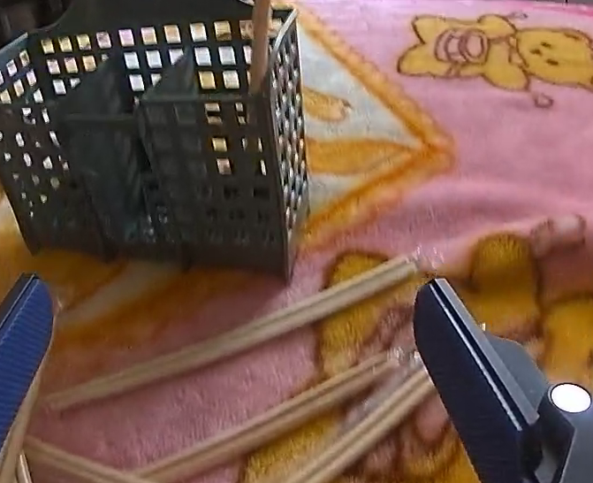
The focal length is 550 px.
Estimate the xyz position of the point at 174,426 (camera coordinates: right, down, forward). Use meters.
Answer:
(-0.050, 0.082, 0.222)

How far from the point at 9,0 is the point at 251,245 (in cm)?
108.1

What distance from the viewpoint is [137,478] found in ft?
0.652

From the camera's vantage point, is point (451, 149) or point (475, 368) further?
point (451, 149)

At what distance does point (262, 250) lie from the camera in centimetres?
27.8

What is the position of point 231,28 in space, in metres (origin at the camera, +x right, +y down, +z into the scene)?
(-0.033, -0.111, 0.268)

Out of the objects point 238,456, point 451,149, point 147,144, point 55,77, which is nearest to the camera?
point 238,456

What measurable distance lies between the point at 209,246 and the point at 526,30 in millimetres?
420

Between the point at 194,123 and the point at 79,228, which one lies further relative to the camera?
the point at 79,228

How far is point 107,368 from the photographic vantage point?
0.811ft

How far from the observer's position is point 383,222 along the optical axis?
0.308 meters

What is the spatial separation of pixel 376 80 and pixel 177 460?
0.343 m

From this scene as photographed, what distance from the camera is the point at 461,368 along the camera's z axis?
95mm

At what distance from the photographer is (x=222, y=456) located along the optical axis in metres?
0.209

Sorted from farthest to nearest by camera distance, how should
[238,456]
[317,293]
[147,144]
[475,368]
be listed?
[317,293] → [147,144] → [238,456] → [475,368]

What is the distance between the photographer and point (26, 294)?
0.337ft

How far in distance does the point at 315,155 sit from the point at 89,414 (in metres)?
0.222

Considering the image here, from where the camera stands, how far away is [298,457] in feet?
0.683

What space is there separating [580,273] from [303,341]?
0.146m

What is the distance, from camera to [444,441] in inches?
8.15

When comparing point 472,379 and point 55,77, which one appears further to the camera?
point 55,77

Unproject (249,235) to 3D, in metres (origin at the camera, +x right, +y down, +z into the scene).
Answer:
(-0.023, -0.003, 0.272)

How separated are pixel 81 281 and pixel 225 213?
0.328 ft
